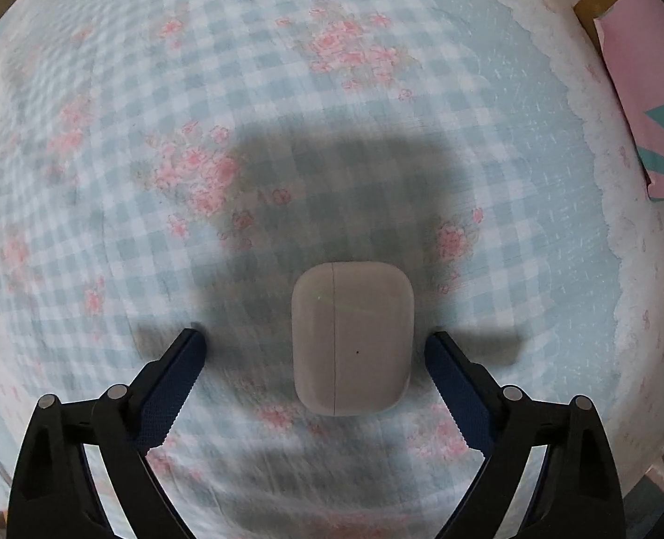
Find the depth of the spot at (x=271, y=169). Reply in plain English.
Relative to the camera, the spot at (x=271, y=169) sits at a depth of 12 cm.

Which would the camera see as farther away: the spot at (x=513, y=115) or the spot at (x=154, y=440)? Reply in plain English.
Between the spot at (x=513, y=115) and the spot at (x=154, y=440), the object deeper in the scene is the spot at (x=513, y=115).

what is distance of the spot at (x=484, y=149) to the camera
Reply in plain English.
The spot at (x=484, y=149) is at a depth of 12 cm.

How far is the spot at (x=461, y=307) from me, looking through this camera? Reply in plain English.
From the viewpoint of this photo, the spot at (x=461, y=307) is 13 cm away.

how far away is the spot at (x=266, y=198) from the camera in this shot
Reply in plain English.
Seen from the camera, the spot at (x=266, y=198) lies at a depth of 12 cm.

Say whether the spot at (x=325, y=33) is located less than 6 cm from the camera that shot this. Answer yes or no.
No

